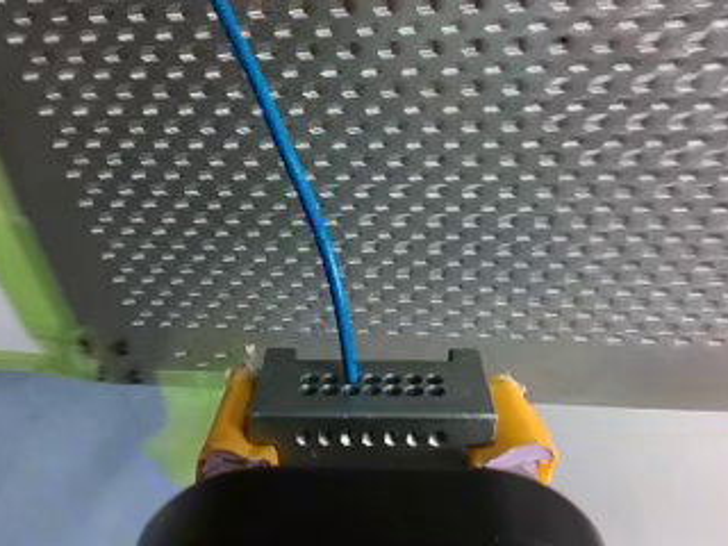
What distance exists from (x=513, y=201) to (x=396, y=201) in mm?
64

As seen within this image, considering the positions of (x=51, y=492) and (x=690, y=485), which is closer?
(x=690, y=485)

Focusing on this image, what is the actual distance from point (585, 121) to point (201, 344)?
29.6 centimetres

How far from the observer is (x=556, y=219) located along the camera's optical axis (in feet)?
1.254

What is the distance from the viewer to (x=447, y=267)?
415 mm

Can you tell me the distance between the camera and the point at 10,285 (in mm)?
473

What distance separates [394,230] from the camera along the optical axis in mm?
402

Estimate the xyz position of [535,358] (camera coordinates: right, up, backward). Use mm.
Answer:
(114, -57, -455)

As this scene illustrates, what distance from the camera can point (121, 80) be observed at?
14.18 inches

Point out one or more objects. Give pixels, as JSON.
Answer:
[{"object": "connector", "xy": [374, 410]}, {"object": "blue cable", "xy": [305, 205]}]

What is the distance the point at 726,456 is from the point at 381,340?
11.00 inches

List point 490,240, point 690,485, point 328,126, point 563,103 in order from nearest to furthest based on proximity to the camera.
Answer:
point 563,103 → point 328,126 → point 490,240 → point 690,485

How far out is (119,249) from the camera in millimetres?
437

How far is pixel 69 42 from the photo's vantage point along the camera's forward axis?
350 mm

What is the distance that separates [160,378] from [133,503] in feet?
0.803

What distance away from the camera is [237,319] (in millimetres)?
466

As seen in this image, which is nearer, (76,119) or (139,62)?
(139,62)

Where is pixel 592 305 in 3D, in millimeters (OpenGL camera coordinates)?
(140, -20, -419)
